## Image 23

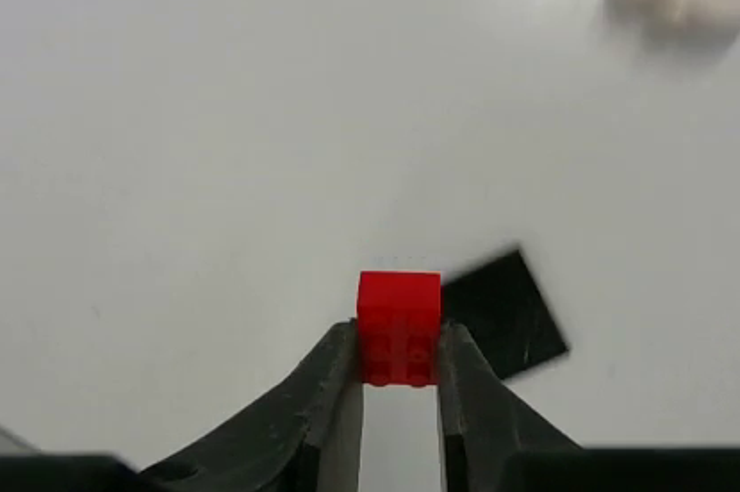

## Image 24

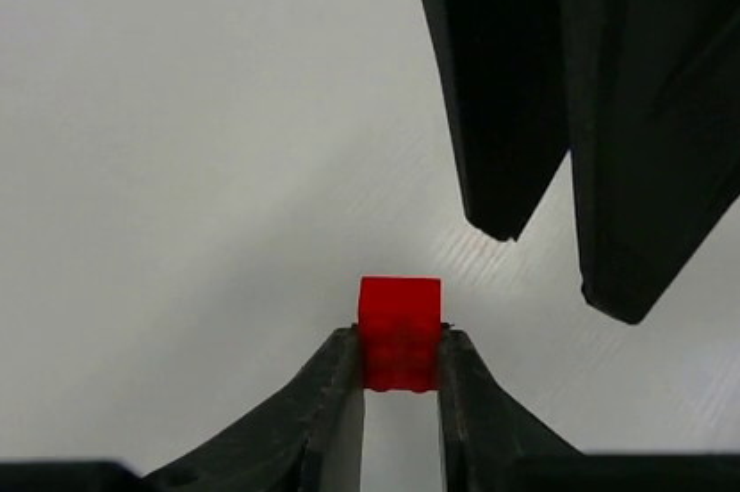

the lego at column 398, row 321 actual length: 1 inch.
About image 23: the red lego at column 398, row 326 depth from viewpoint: 5 inches.
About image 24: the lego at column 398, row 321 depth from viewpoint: 5 inches.
